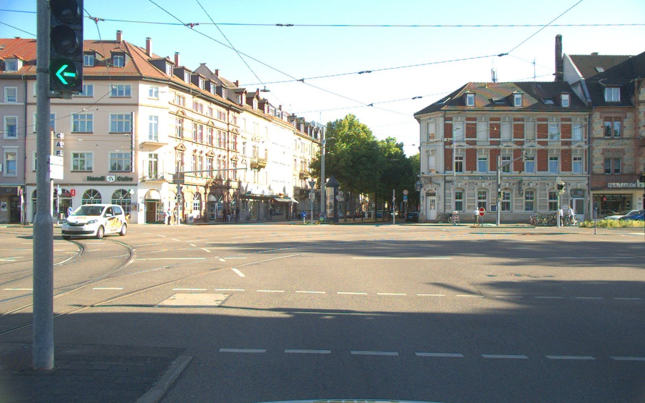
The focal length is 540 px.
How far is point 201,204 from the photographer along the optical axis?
65.4m

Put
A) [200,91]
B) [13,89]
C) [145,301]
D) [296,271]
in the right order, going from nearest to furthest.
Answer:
[145,301]
[296,271]
[13,89]
[200,91]

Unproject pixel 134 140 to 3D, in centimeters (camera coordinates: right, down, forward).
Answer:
(-1982, -567, 5552)

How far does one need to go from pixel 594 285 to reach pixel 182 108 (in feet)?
181

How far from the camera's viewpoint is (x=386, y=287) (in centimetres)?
997

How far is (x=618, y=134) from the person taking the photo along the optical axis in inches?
2375

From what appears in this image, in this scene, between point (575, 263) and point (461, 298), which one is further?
point (575, 263)

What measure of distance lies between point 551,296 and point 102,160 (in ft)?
177

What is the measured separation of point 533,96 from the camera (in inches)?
2328

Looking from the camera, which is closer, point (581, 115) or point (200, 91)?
point (581, 115)

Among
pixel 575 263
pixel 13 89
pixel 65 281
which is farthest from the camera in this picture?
pixel 13 89

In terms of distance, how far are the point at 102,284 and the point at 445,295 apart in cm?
604

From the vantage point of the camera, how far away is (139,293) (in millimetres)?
8847

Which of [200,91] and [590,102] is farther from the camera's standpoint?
[200,91]

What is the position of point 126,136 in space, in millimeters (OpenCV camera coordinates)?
(-20691, -6106, 55844)

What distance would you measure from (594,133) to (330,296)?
56.1 metres

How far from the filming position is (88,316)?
22.9 ft

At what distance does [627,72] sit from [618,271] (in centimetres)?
5575

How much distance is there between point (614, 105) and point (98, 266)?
189ft

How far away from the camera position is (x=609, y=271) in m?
13.1

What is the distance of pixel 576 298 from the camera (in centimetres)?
934

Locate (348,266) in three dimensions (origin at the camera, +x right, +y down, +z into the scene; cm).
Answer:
(50, 158, 1316)

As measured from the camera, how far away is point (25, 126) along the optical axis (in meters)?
55.8
